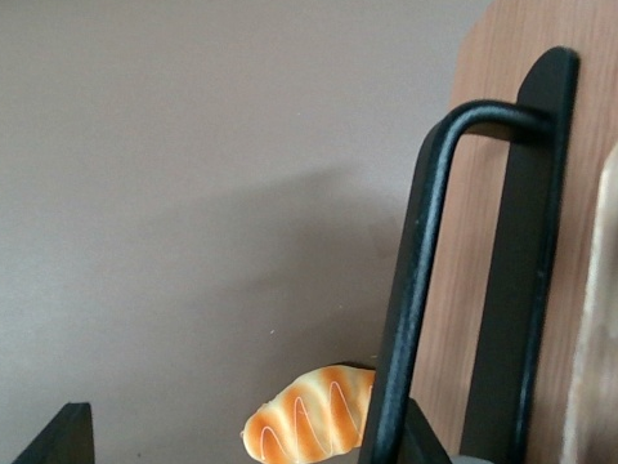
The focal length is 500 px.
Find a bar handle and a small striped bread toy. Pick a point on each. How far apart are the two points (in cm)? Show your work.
Bar handle: pixel (413, 297), depth ≈ 13.0 cm
Small striped bread toy: pixel (309, 415), depth ≈ 35.0 cm
Gap in the image plane ≈ 11.5 cm
Depth gap = 35.0 - 13.0 = 22.0 cm
Total distance = √(gap in the image plane² + depth gap²) = √(11.5² + 22.0²) = 24.8 cm
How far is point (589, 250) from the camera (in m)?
0.121
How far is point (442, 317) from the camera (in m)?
0.184
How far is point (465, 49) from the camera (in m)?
0.224
